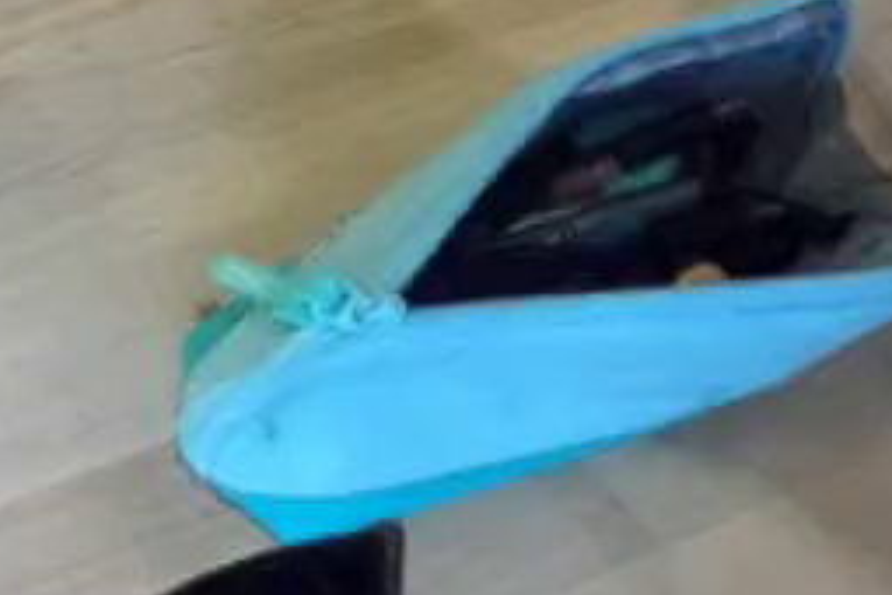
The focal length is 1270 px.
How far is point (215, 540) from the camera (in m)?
0.386
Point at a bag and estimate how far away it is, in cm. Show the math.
Location: (659, 239)
Endpoints: (179, 437), (857, 146)
Size in pixels = √((857 - 179)² + (437 - 146)²) = 738 px
Physical size ≈ 22.9 cm
Depth = focal length · physical size / size in pixels = 1270 · 22.9 / 738 = 39.4 cm
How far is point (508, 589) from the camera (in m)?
0.401
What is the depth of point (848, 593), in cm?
42.3
